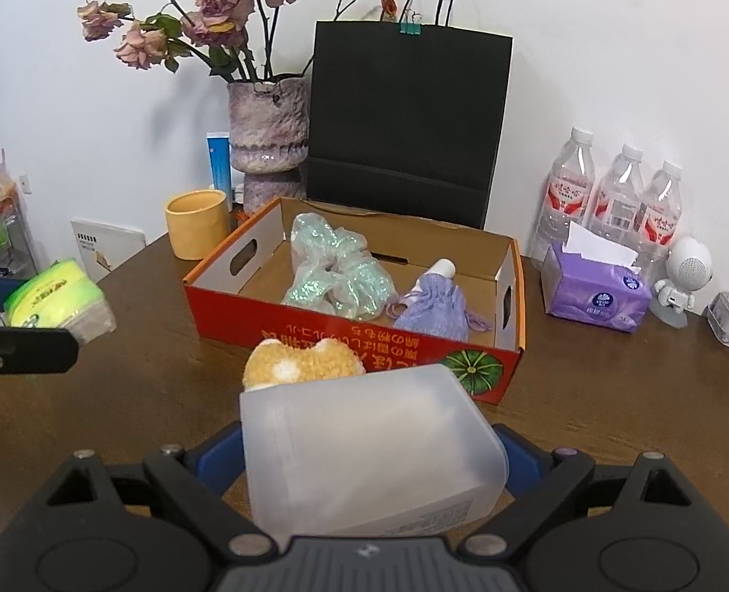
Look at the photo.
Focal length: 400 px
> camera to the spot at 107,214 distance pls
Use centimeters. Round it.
100 cm
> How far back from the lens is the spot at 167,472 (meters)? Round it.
0.07 m
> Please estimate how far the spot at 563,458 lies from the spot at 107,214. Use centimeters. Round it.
126 cm
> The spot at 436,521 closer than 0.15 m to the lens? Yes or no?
yes
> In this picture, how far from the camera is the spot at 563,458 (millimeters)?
85 mm
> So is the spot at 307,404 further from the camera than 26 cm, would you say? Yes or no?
no
